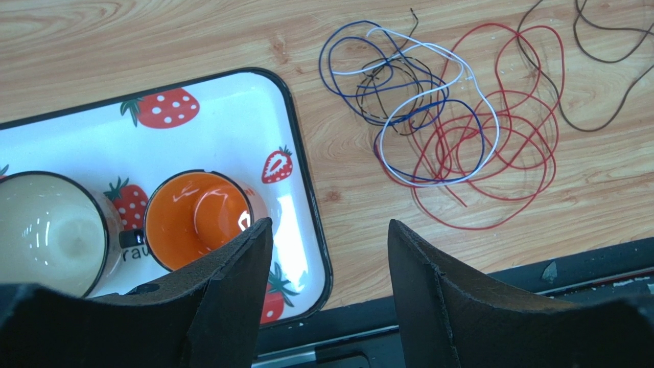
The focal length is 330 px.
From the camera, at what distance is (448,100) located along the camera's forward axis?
32.6 cm

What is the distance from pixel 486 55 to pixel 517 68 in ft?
0.125

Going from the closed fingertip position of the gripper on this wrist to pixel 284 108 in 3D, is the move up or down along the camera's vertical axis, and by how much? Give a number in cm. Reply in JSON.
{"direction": "up", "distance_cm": 10.2}

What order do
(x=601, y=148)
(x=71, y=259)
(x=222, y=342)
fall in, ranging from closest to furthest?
(x=222, y=342), (x=71, y=259), (x=601, y=148)

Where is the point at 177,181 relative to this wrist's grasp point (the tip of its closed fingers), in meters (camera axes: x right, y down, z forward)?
(-0.124, -0.024, 0.118)

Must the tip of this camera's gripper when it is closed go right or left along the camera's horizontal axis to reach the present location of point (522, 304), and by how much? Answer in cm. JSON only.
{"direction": "right", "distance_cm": 3.6}

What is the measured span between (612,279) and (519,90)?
229 mm

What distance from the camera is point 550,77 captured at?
36.4 centimetres

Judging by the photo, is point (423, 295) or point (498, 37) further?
point (498, 37)

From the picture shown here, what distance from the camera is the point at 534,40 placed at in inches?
14.40

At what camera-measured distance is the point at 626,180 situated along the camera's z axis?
35.8cm

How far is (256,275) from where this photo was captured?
0.115m

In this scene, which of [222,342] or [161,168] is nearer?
[222,342]

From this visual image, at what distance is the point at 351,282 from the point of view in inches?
13.82

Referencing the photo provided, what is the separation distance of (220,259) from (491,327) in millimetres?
71

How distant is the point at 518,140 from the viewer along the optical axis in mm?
360

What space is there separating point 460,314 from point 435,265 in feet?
0.085

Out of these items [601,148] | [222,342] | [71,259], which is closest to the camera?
[222,342]

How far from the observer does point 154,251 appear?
263 mm

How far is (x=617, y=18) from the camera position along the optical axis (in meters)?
0.368

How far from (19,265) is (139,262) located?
0.329ft

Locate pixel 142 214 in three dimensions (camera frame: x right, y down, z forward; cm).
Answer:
(-20.1, 2.9, 35.0)

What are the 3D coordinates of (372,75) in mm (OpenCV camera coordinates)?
(44, -121, 359)

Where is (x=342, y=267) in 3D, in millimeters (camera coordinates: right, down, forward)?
(11, 85, 352)

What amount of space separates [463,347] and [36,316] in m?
0.067

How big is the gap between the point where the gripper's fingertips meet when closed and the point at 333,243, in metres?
0.208

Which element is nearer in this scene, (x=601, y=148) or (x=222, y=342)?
(x=222, y=342)
